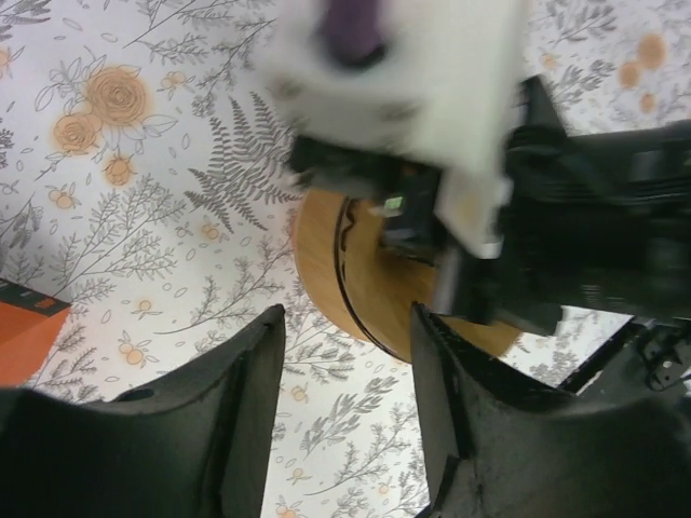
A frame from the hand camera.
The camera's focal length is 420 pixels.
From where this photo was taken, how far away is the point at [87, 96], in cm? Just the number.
31.5

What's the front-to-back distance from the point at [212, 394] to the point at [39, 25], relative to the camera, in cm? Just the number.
22.8

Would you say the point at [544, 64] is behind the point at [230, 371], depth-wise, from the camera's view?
yes

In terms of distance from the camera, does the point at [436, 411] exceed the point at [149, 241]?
no

